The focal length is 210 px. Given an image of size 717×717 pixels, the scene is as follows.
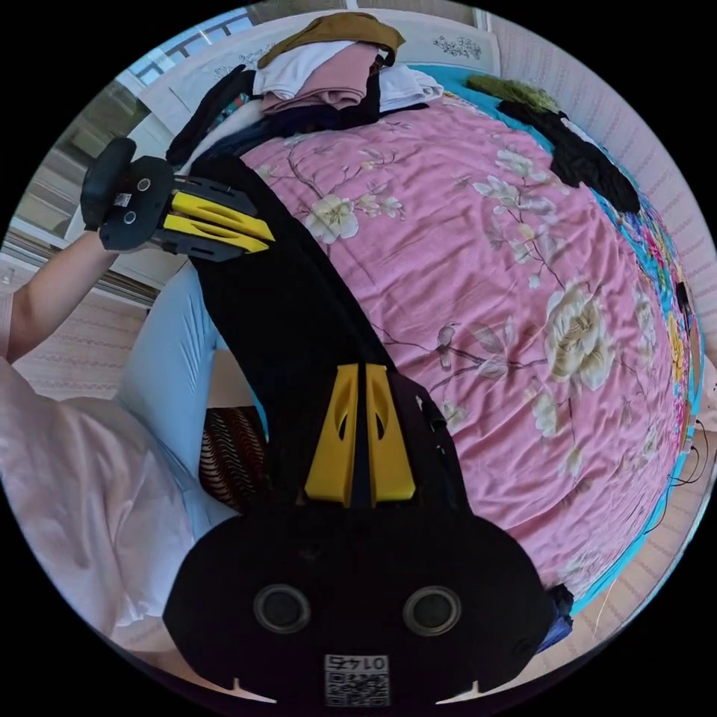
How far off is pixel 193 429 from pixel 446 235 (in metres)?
0.608

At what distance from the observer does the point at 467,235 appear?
0.866 ft

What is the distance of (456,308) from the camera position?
259 mm

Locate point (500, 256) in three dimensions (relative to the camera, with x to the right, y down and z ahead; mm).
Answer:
(224, -169, 257)

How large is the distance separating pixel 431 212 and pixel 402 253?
0.331 ft

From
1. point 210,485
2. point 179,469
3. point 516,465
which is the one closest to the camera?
point 516,465

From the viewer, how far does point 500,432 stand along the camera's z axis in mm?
233

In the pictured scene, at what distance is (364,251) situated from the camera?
27.9 cm

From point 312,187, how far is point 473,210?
0.951ft

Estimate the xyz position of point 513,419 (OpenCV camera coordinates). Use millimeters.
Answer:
(210, 72, 230)

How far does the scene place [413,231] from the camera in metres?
0.273

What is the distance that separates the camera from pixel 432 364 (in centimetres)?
26.0

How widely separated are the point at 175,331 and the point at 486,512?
2.125ft

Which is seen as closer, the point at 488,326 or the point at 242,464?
the point at 488,326

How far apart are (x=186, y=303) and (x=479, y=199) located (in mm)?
627

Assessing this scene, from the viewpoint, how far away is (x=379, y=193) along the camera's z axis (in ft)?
0.928

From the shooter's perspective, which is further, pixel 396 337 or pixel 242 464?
pixel 242 464

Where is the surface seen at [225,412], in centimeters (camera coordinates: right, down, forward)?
(-41.1, 14.7, 57.5)

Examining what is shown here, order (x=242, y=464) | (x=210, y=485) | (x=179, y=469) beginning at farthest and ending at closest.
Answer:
(x=242, y=464)
(x=210, y=485)
(x=179, y=469)

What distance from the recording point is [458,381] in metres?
0.253

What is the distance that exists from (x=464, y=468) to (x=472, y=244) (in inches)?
12.73

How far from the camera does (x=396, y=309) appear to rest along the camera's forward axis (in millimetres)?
271

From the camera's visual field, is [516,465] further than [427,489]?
Yes
